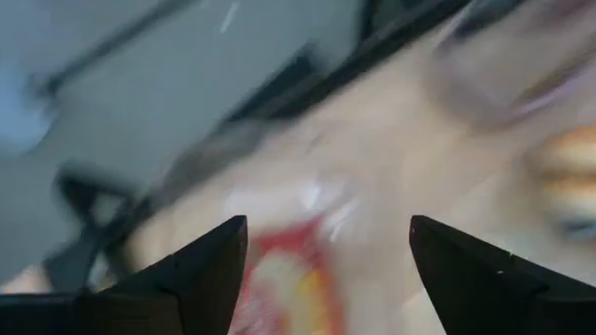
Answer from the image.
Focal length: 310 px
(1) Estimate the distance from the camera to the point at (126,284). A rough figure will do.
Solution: 6cm
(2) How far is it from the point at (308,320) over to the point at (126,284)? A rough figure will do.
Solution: 22cm
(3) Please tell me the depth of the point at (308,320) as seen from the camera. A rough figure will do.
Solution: 25cm
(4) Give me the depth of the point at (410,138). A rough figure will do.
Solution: 32cm
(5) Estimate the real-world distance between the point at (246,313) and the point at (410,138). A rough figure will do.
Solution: 23cm
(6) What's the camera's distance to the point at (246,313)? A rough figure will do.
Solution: 26cm
